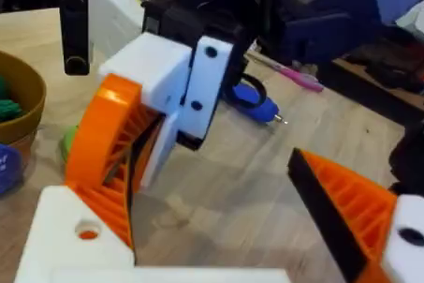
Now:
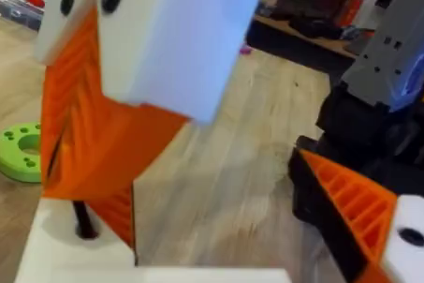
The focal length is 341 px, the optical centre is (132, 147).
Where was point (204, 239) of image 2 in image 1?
[250, 263]
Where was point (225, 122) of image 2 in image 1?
[286, 154]
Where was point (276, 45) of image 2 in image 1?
[347, 89]
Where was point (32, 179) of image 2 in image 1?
hidden
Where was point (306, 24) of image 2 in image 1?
[384, 72]
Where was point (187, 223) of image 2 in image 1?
[235, 244]
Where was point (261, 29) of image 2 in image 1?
[333, 70]
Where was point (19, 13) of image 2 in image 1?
hidden
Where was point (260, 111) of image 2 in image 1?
[324, 150]
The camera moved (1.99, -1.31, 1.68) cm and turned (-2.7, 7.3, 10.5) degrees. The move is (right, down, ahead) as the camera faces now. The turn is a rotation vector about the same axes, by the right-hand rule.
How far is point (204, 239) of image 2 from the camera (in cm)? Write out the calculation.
Match in image 1: (250, 263)
Lens distortion: small
Without the rotation = (250, 263) rotated by (2.7, -7.3, -10.5) degrees = (219, 223)
Disparity in y = 223 - 239 = -16 px
Pixels from centre = 223 - 147 = 76 px
Depth = (focal length * move down - pixels from centre * move ahead) / disparity = (341 * (-1.31) - 76 * 1.68) / (-16) = (-446.71 - 127.68) / (-16) = -574.39 / (-16) = 35.9 cm
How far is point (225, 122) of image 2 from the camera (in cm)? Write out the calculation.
Match in image 1: (286, 154)
Lens distortion: small
Without the rotation = (286, 154) rotated by (2.7, -7.3, -10.5) degrees = (234, 115)
Disparity in x = 234 - 225 = 9 px, too small to triangulate
Depth ~ 56.8 cm
